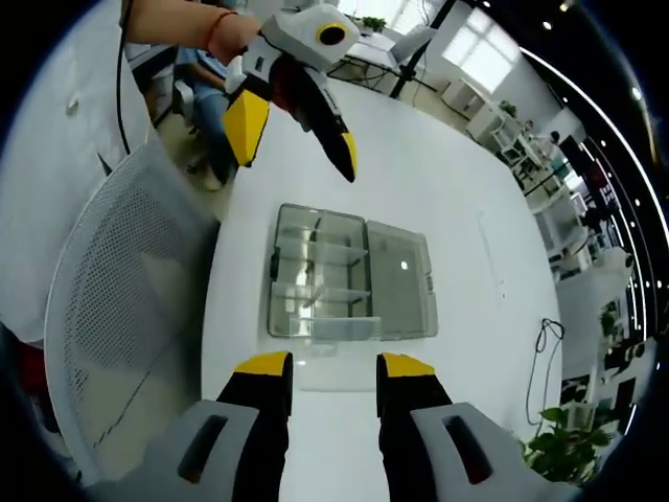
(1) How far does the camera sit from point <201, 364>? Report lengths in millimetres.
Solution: 204
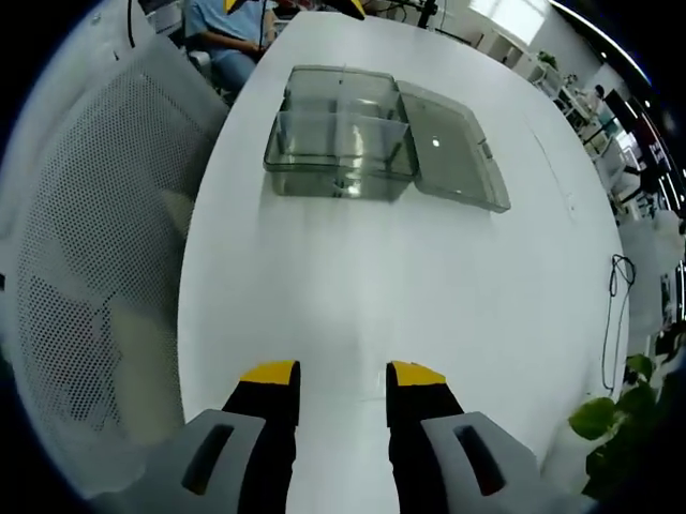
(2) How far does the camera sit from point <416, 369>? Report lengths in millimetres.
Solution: 91
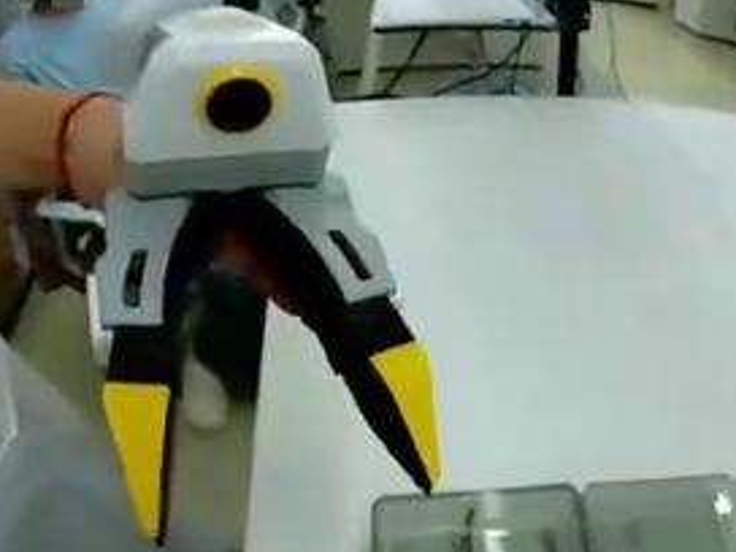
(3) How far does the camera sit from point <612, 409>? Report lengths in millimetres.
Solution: 373
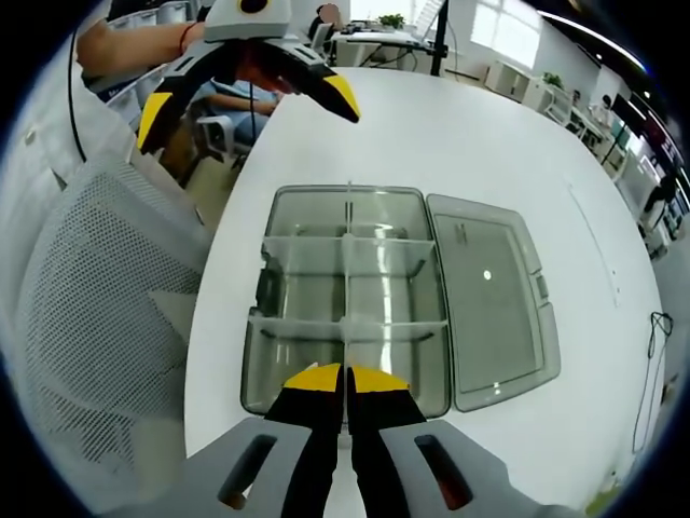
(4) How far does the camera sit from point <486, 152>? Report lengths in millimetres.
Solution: 280
